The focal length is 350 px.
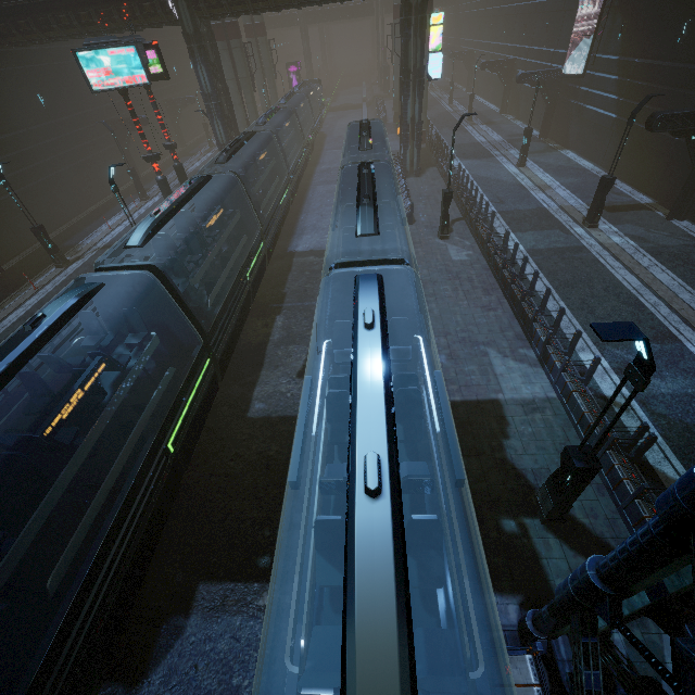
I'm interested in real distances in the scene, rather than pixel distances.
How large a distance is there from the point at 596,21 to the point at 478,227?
20577 mm

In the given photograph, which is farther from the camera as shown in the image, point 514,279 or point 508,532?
point 514,279

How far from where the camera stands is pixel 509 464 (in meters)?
9.22

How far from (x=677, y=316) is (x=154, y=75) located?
25.4m

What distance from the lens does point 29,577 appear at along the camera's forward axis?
7027mm

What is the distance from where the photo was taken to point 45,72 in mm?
25359

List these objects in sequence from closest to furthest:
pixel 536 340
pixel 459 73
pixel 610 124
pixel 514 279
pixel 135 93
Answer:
pixel 536 340 → pixel 514 279 → pixel 610 124 → pixel 135 93 → pixel 459 73

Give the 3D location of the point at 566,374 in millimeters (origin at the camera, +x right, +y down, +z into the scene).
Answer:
(6503, 791, 10328)

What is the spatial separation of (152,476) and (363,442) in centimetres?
666

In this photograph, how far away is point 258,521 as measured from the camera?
981 cm

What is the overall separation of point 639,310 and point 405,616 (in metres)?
15.1

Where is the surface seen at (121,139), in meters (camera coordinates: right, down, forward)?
(-20.77, -19.08, 31.88)

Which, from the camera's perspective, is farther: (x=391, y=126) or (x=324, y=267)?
(x=391, y=126)

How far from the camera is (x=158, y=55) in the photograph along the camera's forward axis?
1712 centimetres

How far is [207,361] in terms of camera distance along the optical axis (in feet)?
36.7

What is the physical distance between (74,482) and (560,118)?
129 ft

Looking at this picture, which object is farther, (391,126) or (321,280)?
(391,126)

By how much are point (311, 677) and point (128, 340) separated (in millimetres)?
8272

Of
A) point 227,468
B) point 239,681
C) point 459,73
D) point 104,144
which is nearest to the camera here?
point 239,681

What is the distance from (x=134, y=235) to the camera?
10156mm

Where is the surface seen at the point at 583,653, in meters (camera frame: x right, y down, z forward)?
(3.23, 4.18, 4.75)

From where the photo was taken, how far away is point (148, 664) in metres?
7.75

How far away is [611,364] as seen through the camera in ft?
37.3
